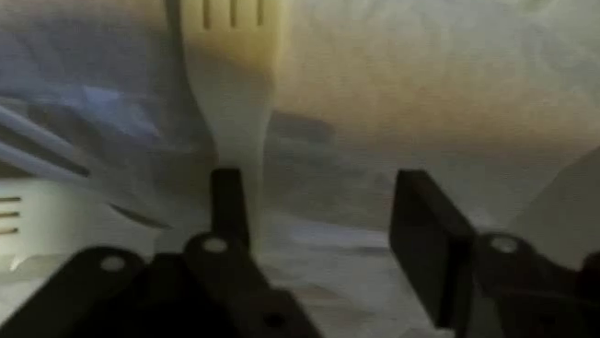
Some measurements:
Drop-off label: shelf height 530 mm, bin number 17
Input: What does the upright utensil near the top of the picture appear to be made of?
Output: It appears to be made of pale plastic.
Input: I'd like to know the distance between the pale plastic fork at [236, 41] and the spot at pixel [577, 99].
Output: ~8.4cm.
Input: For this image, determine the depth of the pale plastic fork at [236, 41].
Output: ~13.9cm.
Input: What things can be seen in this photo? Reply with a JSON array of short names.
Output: ["pale forks", "crinkled translucent wrapping", "black gripper fingers"]
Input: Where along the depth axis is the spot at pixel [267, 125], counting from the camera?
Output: ~15.5cm.
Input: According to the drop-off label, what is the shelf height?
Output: 530 mm
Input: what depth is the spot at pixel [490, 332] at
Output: ~10.7cm.
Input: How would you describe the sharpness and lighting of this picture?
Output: The picture is dim and rather blurry, with soft, uneven light.
